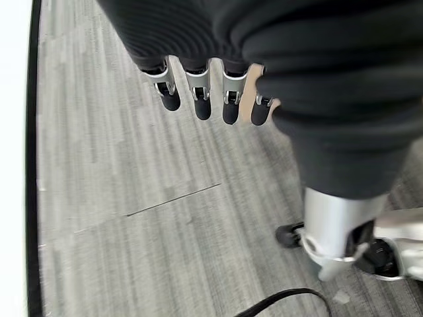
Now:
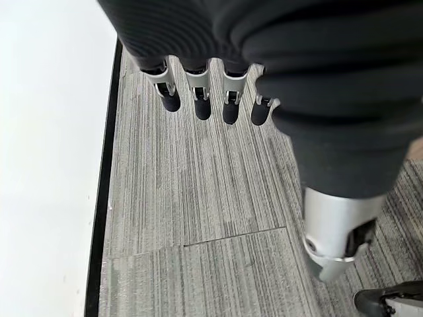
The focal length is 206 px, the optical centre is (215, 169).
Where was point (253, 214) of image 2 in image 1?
[192, 177]
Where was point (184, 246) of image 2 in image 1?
[127, 216]
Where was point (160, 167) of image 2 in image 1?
[94, 141]
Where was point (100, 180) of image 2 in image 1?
[26, 160]
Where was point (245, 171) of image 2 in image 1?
[183, 137]
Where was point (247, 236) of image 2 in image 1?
[187, 197]
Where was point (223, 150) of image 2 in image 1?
[160, 118]
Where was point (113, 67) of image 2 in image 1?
[29, 32]
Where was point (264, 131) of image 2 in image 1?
hidden
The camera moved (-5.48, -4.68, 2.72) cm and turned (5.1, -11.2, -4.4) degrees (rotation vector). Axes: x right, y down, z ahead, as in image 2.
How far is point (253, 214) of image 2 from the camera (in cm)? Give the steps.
Match in image 1: (192, 177)
Lens distortion: small
With the camera's turn undone = (192, 177) rotated by (-5.1, 11.2, 4.4) degrees = (231, 195)
Disparity in x = 231 - 253 = -22 px
Pixels from centre = 231 - 215 = 16 px
Depth = (focal length * move right - pixels from centre * move ahead) / disparity = (206 * (-5.48) - 16 * 2.72) / (-22) = (-1128.88 - 43.52) / (-22) = -1172.4 / (-22) = 53.3 cm
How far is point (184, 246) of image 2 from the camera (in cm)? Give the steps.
Match in image 1: (127, 216)
Lens distortion: small
With the camera's turn undone = (127, 216) rotated by (-5.1, 11.2, 4.4) degrees = (166, 227)
Disparity in y = 227 - 246 = -19 px
Pixels from centre = 227 - 169 = 58 px
Depth = (focal length * move down - pixels from centre * move ahead) / disparity = (206 * (-4.68) - 58 * 2.72) / (-19) = (-964.08 - 157.76) / (-19) = -1121.84 / (-19) = 59.0 cm
